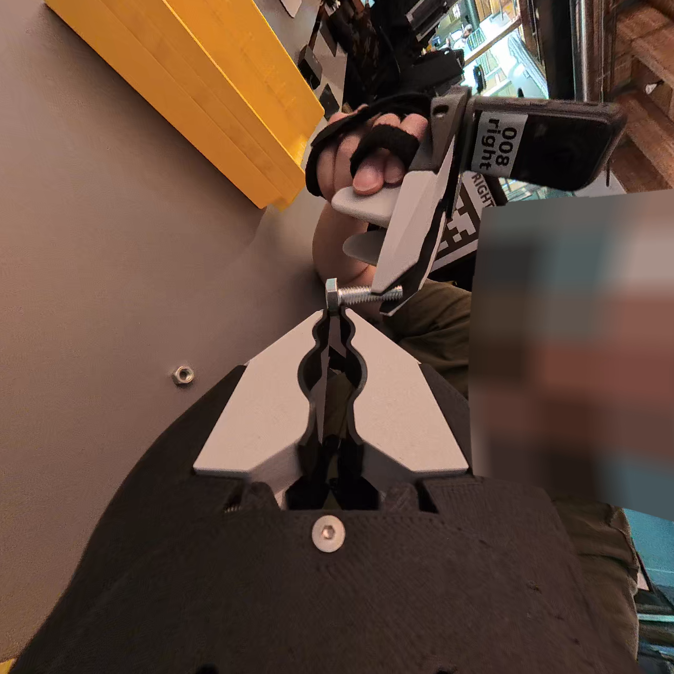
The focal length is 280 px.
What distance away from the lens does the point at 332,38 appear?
3.666 feet

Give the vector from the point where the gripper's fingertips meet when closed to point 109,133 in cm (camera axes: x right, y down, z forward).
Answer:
(-23.0, -19.1, 13.4)

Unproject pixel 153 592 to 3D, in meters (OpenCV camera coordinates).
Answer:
(-0.028, 0.040, 0.044)

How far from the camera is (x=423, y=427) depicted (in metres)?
0.074

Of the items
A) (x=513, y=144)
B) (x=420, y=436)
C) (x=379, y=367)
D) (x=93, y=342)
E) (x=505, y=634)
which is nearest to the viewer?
(x=505, y=634)

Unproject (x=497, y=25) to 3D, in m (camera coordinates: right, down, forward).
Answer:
(2.519, -4.892, 4.445)

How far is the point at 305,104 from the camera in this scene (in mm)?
480

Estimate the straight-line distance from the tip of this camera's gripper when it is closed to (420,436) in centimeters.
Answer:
9.3

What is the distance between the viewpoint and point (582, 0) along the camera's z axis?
3.682 meters

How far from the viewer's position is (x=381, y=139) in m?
0.152

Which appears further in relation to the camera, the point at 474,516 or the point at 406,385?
the point at 406,385

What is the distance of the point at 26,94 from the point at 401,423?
397mm

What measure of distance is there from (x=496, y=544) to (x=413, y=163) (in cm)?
15.7

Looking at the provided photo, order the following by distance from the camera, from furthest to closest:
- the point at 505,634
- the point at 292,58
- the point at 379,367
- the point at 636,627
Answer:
1. the point at 292,58
2. the point at 636,627
3. the point at 379,367
4. the point at 505,634

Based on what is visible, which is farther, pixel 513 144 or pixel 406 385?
pixel 513 144

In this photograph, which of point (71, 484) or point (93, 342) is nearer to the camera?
point (71, 484)

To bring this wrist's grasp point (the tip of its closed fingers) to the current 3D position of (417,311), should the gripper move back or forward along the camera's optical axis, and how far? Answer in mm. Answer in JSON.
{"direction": "forward", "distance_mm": 346}

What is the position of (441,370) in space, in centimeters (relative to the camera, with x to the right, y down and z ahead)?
(17.2, 5.6, 46.7)

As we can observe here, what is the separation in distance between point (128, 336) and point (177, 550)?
0.258 metres

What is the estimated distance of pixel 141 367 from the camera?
9.88 inches

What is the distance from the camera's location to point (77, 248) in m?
0.238

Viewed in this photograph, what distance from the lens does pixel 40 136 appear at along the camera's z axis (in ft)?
0.783

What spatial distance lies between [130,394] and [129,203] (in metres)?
0.191

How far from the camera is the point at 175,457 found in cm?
6.7

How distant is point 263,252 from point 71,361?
267 millimetres

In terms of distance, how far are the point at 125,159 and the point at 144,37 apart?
11.5 centimetres

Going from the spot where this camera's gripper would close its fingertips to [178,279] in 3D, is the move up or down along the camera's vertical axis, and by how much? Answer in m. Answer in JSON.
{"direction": "up", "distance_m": 0.047}
